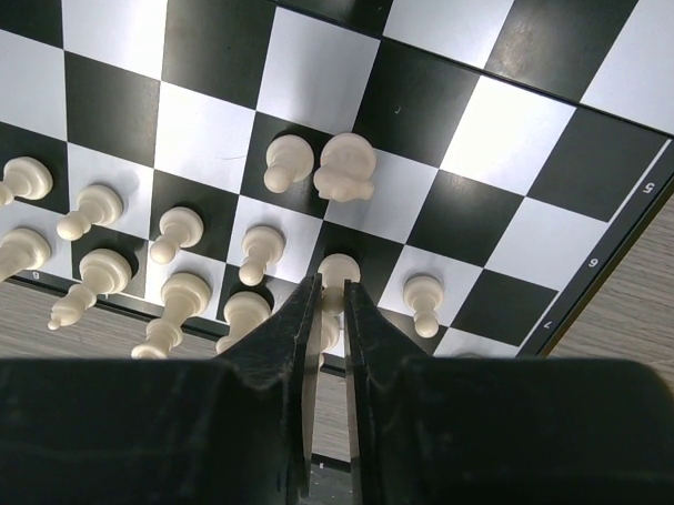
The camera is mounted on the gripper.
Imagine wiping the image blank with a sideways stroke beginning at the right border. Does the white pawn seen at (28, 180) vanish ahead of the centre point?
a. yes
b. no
b.
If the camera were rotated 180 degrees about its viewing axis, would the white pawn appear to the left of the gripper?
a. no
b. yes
a.
